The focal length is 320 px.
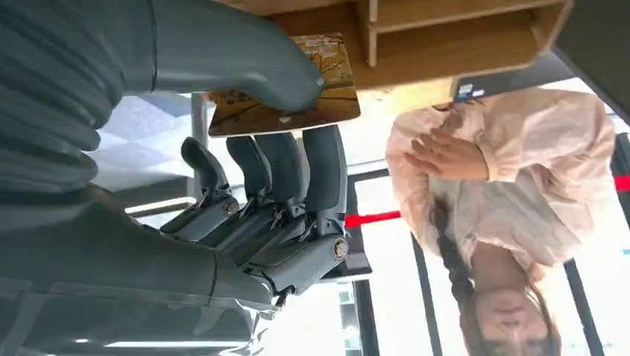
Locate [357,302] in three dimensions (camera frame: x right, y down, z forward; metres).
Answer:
(0.450, 1.307, 3.415)

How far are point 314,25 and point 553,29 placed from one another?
5.32 inches

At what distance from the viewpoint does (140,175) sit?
9.309 feet

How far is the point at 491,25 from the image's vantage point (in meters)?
0.19

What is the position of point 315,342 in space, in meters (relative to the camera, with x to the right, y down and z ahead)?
(-0.001, 1.745, 3.444)

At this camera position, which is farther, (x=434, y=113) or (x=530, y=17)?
(x=434, y=113)

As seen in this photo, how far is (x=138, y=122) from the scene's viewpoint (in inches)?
73.62

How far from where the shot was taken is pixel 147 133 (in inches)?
80.37

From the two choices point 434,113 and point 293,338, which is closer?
point 434,113

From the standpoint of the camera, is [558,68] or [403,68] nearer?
[403,68]

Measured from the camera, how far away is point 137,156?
2385 mm

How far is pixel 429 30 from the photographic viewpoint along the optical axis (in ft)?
0.63

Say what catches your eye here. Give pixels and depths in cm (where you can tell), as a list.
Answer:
- card holder (446,30): 19.1 cm
- gold-patterned card (337,105)

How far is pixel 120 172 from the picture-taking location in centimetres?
266.4

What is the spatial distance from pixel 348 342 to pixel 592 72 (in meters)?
3.65

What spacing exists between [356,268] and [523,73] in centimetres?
74.0

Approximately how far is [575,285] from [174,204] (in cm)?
372.4

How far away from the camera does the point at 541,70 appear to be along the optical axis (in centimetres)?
45.0
